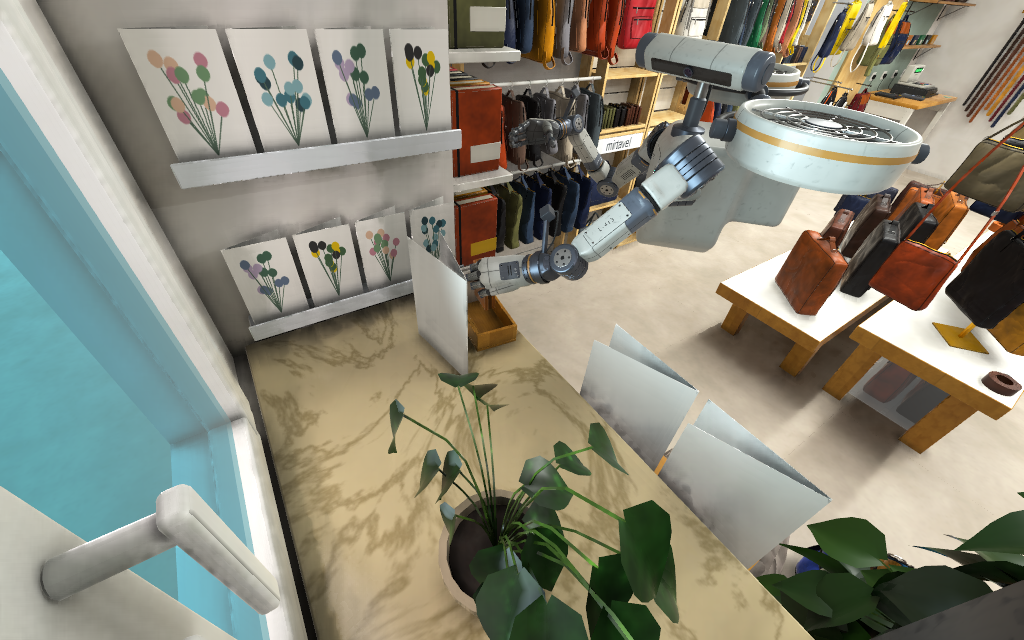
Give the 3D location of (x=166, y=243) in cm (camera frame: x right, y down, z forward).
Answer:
(-59.0, -13.1, 69.5)

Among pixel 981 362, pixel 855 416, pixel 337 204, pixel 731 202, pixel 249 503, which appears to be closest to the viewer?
pixel 249 503

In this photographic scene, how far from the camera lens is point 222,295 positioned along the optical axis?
82.1 centimetres

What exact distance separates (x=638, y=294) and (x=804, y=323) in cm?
104.8

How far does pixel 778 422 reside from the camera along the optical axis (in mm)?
2143

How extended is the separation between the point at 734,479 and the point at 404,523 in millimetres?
541

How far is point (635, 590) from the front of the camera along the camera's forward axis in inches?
9.91

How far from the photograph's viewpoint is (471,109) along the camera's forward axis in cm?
97.1

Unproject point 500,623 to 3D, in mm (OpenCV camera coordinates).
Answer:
(-10, 262, 351)

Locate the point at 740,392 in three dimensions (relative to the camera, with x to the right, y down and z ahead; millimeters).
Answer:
(1283, 407, 2286)

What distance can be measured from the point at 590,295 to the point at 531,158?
1.051m

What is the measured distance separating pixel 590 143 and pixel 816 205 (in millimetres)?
4320

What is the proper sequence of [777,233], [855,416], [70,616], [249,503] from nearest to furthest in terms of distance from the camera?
[70,616]
[249,503]
[855,416]
[777,233]

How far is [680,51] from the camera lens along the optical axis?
89.9cm

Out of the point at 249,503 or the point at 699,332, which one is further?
the point at 699,332

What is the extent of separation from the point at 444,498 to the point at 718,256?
3.414 metres

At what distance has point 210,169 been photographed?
2.045 ft

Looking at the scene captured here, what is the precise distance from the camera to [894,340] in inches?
71.55

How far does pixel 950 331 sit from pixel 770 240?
2006 millimetres

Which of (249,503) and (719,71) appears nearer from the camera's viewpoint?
(249,503)

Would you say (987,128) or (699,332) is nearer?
(699,332)

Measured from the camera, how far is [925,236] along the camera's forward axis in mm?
2340

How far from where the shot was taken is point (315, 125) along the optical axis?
0.687 metres
